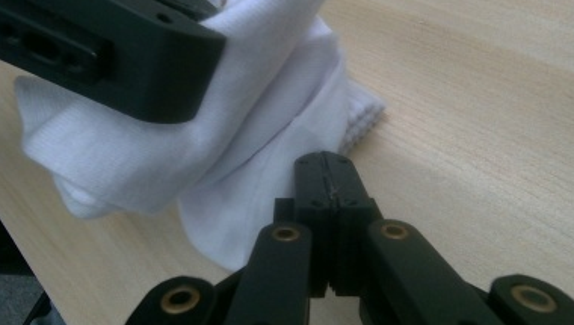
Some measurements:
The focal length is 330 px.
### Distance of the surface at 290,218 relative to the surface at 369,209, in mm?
19

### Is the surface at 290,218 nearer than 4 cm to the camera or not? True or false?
false

